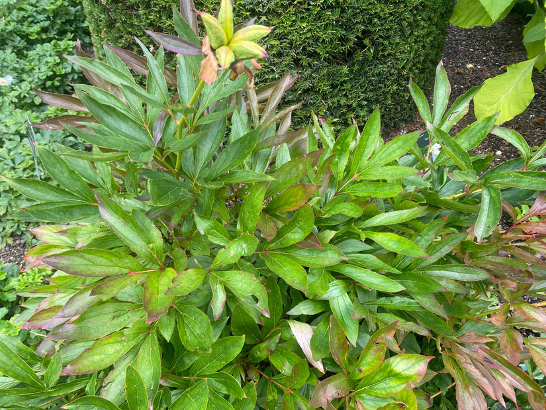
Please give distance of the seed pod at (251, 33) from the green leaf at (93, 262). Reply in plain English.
Somewhere around 242 mm.
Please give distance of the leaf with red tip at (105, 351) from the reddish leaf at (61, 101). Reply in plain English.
Somewhere around 334 mm.
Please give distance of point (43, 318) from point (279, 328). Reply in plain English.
Somewhere around 260 mm.
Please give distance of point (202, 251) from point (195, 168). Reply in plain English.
Somewhere around 86 mm.
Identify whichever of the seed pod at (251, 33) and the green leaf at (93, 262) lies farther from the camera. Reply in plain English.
The green leaf, it's more distant.
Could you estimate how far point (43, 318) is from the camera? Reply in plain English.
That's 559 mm.
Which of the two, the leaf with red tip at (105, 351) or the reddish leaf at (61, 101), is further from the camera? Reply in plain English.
The reddish leaf.
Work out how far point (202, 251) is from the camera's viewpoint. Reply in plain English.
About 532 mm from the camera.
